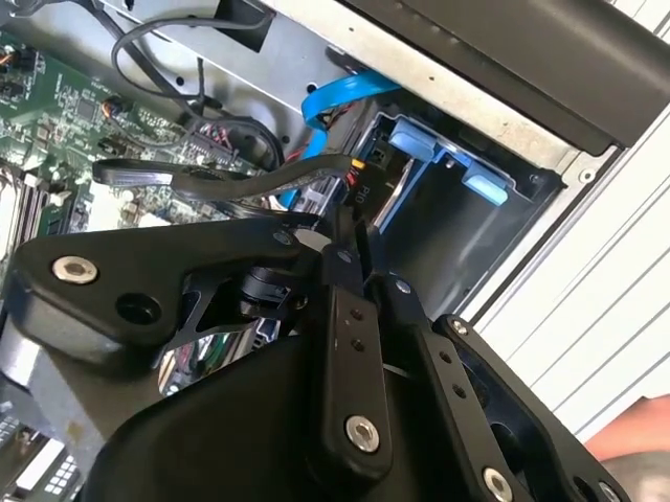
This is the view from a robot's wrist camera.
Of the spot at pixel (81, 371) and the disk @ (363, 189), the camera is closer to the spot at pixel (81, 371).
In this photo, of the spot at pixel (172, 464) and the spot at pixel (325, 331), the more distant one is the spot at pixel (325, 331).
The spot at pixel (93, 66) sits 28.6 centimetres from the camera.
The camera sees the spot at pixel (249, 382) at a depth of 7.4 centimetres.
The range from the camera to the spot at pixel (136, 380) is 6.9 centimetres.
